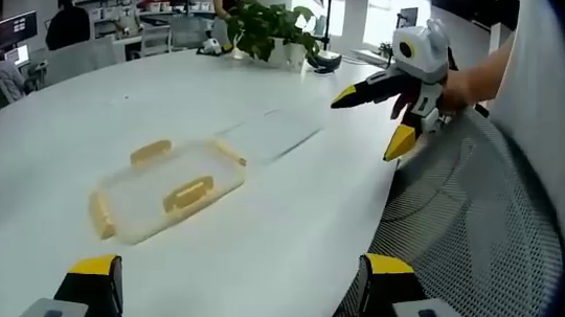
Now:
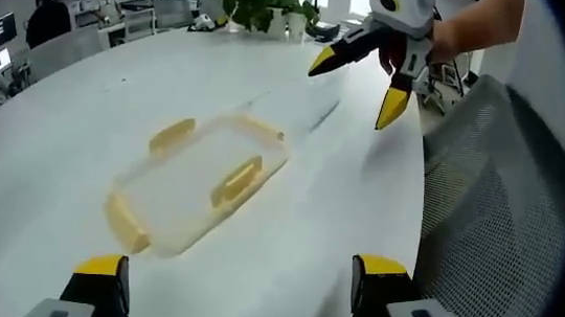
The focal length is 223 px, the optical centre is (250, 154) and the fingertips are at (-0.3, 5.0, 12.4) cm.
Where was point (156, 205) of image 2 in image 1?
[126, 205]
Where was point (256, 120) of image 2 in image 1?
[224, 146]
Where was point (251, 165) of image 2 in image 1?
[201, 183]
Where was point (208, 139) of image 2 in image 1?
[182, 158]
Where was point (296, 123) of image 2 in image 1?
[264, 152]
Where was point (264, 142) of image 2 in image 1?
[226, 166]
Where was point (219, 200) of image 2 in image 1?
[170, 207]
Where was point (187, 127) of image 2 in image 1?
[163, 146]
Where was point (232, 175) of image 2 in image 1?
[182, 188]
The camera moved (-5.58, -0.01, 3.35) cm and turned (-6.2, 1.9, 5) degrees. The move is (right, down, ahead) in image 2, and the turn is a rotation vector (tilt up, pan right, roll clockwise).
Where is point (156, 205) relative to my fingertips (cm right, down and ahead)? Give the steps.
Match in image 1: (126, 205)
Lens distortion: too large to triangulate
Estimated depth ~ 18.6 cm
Right of the camera ~ -8.6 cm
Down from the camera ~ 4.6 cm
From the fingertips = (right, down, depth) - fingertips = (-8.6, 4.6, 18.6) - (-0.3, 5.0, 12.4) = (-8.3, -0.4, 6.2) cm
Between the fingers? no
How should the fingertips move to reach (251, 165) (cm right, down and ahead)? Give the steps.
Match in image 1: (201, 183)
Lens distortion: small
With the camera's turn undone = (201, 183) rotated by (6.2, -1.9, -5) degrees = (195, 163)
Shift in x = 195 - 251 = -56 px
Pixels from centre = 195 - 250 = -55 px
Depth = (focal length * move right - pixels from centre * move ahead) / shift = (223 * (-5.58) - (-55) * 3.35) / (-56) = (-1244.34 - (-184.25)) / (-56) = -1060.09 / (-56) = 18.9 cm
Right of the camera = (x - centre x) * depth / focal length = (251 - 250) * 18.9 / 223 = 0.1 cm
Down from the camera = (y - centre y) * depth / focal length = (165 - 154) * 18.9 / 223 = 0.9 cm
From the fingertips = (right, down, depth) - fingertips = (0.1, 0.9, 18.9) - (-0.3, 5.0, 12.4) = (0.4, -4.1, 6.5) cm
Between the fingers? no
